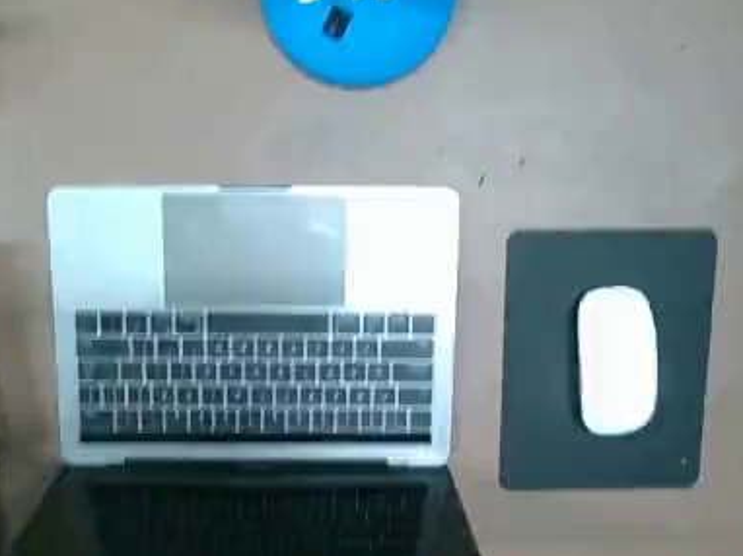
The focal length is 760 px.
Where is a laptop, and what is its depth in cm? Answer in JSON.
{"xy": [255, 345], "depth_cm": 57.7}
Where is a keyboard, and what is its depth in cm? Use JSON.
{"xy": [160, 374], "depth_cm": 57.9}
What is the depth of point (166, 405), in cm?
58.4
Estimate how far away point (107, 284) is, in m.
0.566
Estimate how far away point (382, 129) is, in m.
0.554
